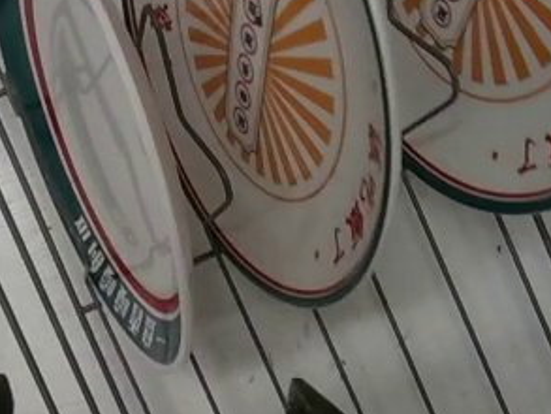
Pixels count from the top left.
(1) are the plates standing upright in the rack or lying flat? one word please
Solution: upright
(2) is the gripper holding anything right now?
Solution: no, it doesn't look like it's holding anything.
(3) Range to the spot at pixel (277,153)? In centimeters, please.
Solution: 29.2 cm.
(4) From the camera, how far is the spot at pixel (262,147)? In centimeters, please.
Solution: 29.9 cm.
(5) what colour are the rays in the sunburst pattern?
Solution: orange
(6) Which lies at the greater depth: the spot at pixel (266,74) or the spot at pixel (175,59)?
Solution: The spot at pixel (175,59).
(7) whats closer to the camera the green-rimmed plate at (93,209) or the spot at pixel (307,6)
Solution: The spot at pixel (307,6).
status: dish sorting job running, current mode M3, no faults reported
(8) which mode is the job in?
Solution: the job is in mode M3.
